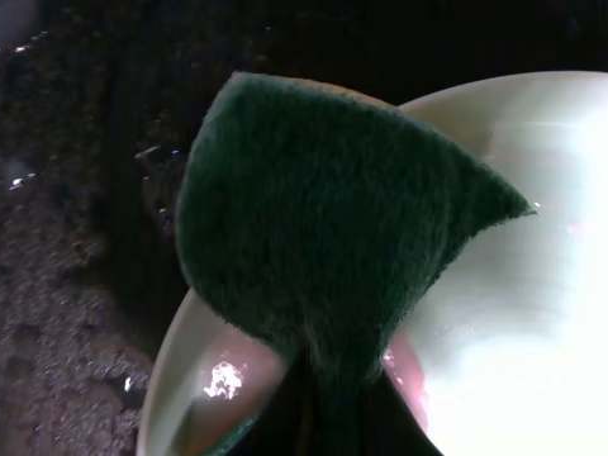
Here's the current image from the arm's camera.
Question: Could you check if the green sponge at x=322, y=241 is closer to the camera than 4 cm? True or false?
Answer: False.

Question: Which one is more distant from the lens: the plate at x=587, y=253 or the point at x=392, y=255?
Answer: The plate at x=587, y=253.

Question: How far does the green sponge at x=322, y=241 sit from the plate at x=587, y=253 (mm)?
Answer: Approx. 72 mm.

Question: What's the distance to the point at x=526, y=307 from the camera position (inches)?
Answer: Approx. 4.0 in.

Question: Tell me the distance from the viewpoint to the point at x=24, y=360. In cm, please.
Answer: Approx. 10.5 cm.

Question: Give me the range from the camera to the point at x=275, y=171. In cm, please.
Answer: Approx. 8.2 cm.

